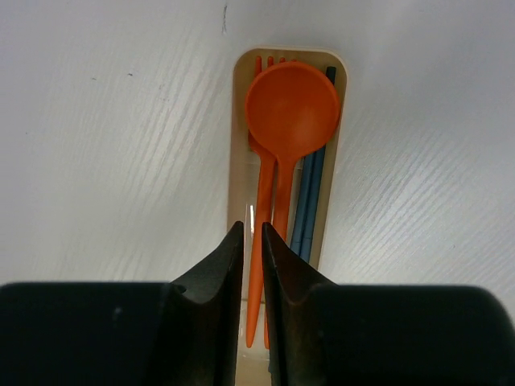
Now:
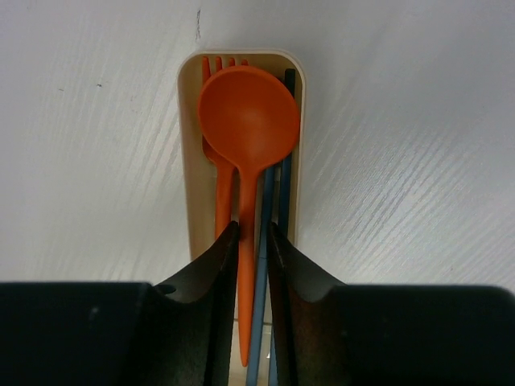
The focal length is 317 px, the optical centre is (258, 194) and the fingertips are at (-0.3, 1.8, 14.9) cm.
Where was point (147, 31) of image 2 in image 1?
[177, 25]
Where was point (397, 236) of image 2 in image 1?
[406, 231]
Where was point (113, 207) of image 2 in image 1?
[137, 191]
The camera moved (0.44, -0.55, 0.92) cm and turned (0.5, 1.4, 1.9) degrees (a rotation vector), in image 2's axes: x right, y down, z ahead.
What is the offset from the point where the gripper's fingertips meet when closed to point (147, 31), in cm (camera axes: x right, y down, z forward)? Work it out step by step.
Match in image 1: (177, 25)
Lens distortion: small
With the camera's turn undone = (177, 25) rotated by (-0.5, -1.4, -1.9) degrees = (164, 30)
Shift in x = 164 - 147 = 17 px
Pixels from centre = 164 - 258 = -94 px
Depth = (focal length · move right - pixels from centre · move ahead) / shift = (317 · 0.44 - (-94) · 0.92) / 17 = (139.48 - (-86.48)) / 17 = 225.96 / 17 = 13.3 cm
Right of the camera = (x - centre x) · depth / focal length = (147 - 258) · 13.3 / 317 = -4.7 cm
Down from the camera = (y - centre y) · depth / focal length = (31 - 194) · 13.3 / 317 = -6.8 cm
From the fingertips = (right, down, depth) - fingertips = (-4.7, -6.8, 13.3) - (-0.3, 1.8, 14.9) = (-4.4, -8.6, -1.6) cm
Between the fingers? no
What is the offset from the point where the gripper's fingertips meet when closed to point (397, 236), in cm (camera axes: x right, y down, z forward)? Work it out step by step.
Match in image 1: (406, 231)
Lens distortion: small
With the camera's turn undone = (406, 231) rotated by (-0.5, -1.4, -1.9) degrees = (398, 229)
Shift in y = 229 - 236 = -7 px, too small to triangulate
Estimated depth ≈ 15.0 cm
Right of the camera = (x - centre x) · depth / focal length = (397 - 258) · 15.0 / 317 = 6.6 cm
Down from the camera = (y - centre y) · depth / focal length = (236 - 194) · 15.0 / 317 = 2.0 cm
From the fingertips = (right, down, depth) - fingertips = (6.6, 2.0, 15.0) - (-0.3, 1.8, 14.9) = (6.9, 0.2, 0.1) cm
Between the fingers? no
